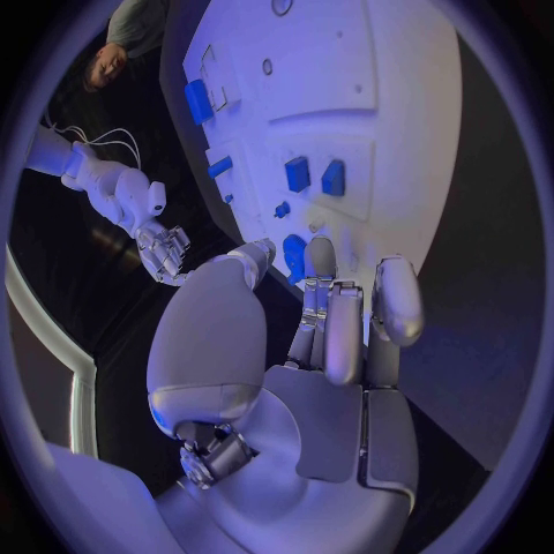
measured depth of the spot at pixel [257, 172] (centimetres): 20.4
the spot at pixel [360, 247] vs the spot at pixel [394, 166] closest: spot at pixel [394, 166]
depth to the spot at pixel [404, 187] (centimetres): 7.9
Euclidean distance the spot at pixel [360, 247] to the spot at pixel [394, 166] (centimetres): 7.3
the spot at pixel [237, 117] distance from viewpoint (centimetres): 16.5
